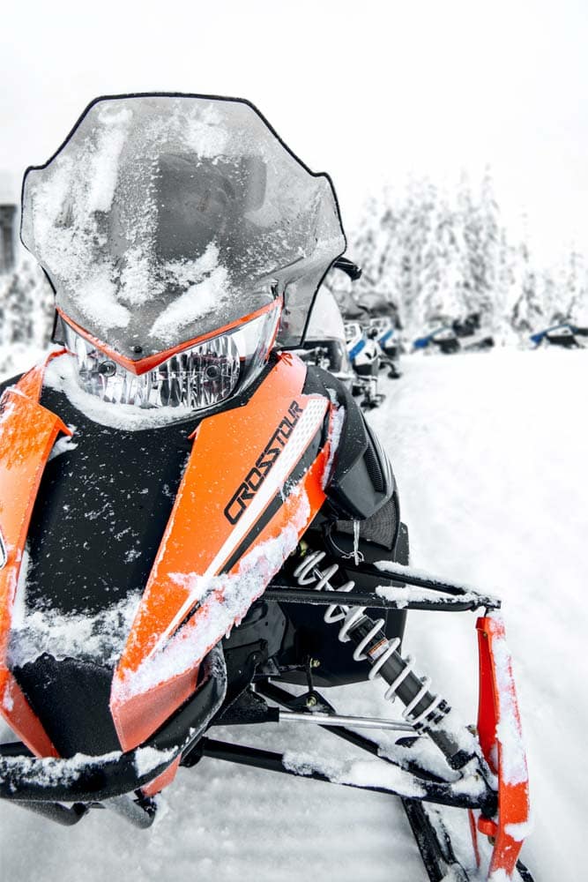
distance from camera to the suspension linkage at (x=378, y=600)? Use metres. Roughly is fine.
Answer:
1.3 m.
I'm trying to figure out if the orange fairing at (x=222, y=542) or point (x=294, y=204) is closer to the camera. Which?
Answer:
The orange fairing at (x=222, y=542).
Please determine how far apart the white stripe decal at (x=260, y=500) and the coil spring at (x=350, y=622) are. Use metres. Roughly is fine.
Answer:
0.3 m.
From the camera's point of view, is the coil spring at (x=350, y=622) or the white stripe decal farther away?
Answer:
The coil spring.
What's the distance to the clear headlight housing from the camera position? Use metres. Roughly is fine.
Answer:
1.2 m.
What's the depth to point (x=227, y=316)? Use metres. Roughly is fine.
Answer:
1.2 m.
